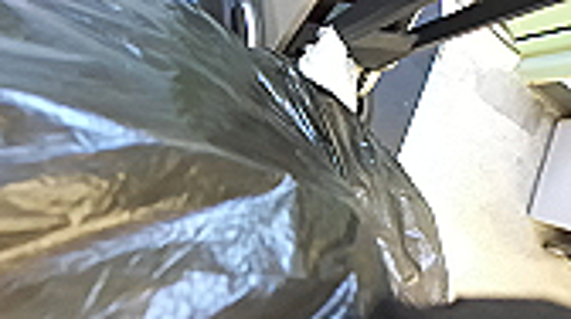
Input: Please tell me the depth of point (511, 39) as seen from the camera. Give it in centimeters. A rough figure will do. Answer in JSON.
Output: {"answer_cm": 110}
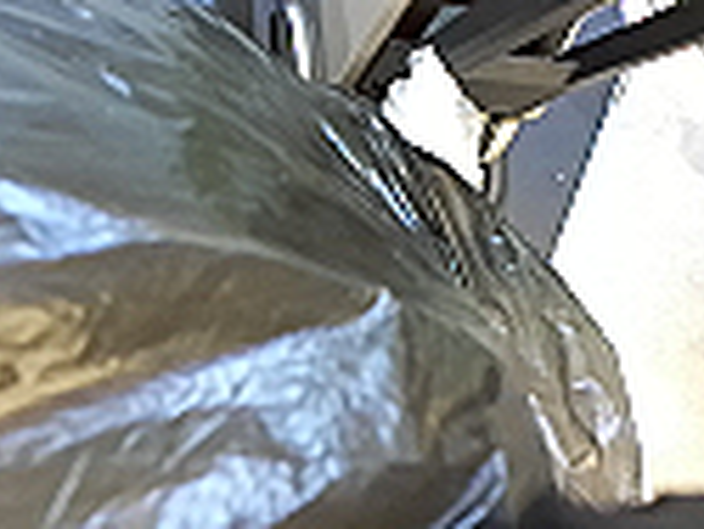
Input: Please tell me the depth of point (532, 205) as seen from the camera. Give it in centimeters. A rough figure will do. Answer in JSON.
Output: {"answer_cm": 54}
